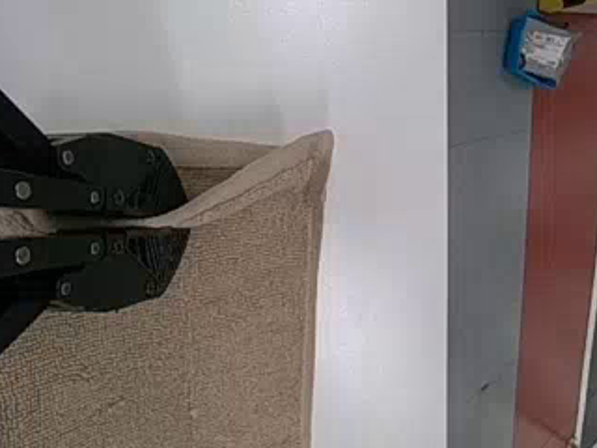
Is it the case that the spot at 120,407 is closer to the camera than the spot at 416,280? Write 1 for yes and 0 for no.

1

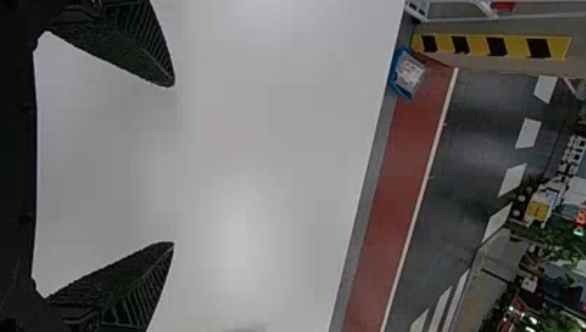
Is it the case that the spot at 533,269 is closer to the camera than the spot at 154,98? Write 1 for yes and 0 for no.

0

